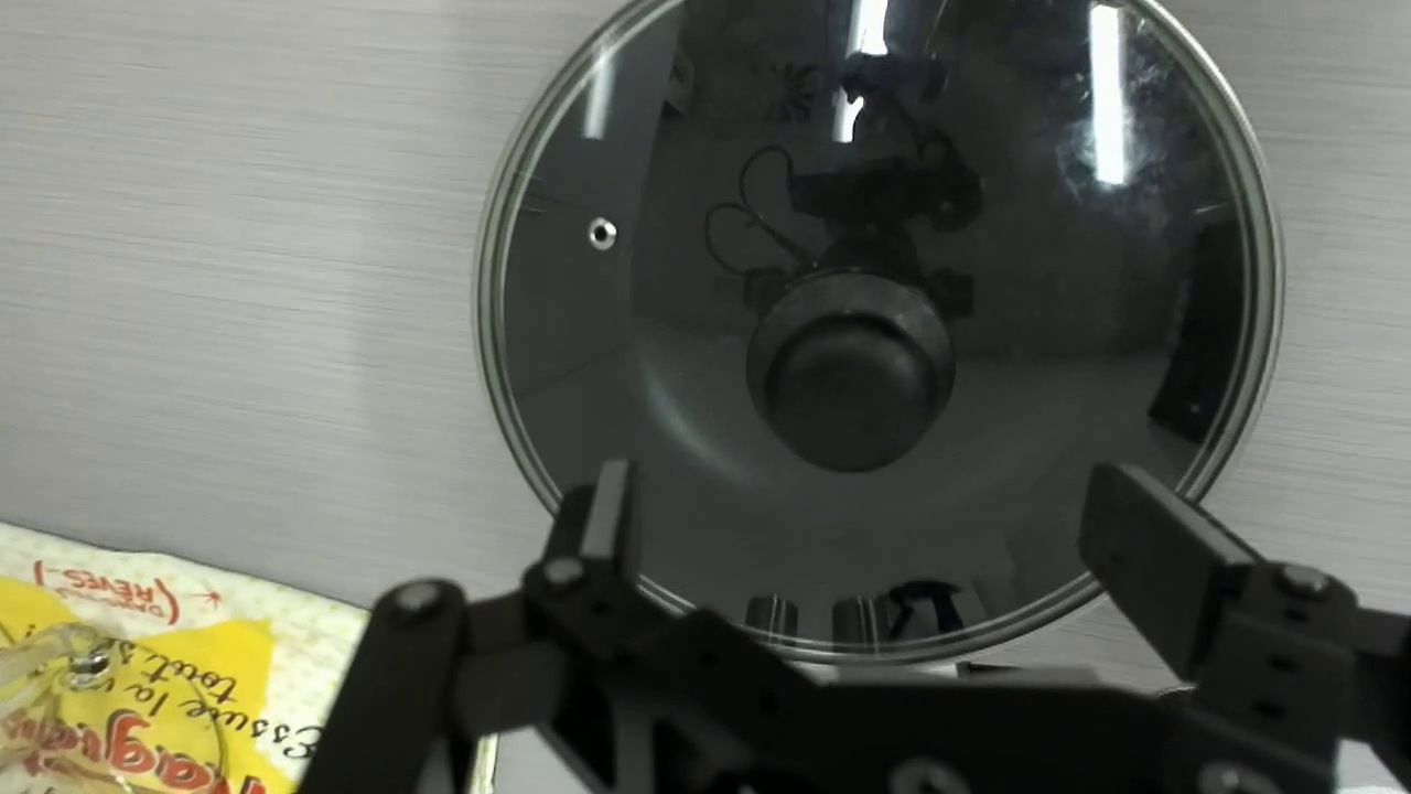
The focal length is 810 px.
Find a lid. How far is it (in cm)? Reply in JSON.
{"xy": [682, 440], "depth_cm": 35.9}
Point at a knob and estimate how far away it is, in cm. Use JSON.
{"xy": [850, 387], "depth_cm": 21.4}
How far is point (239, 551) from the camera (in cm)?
48.6
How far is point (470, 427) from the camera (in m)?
0.427
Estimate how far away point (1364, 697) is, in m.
0.114
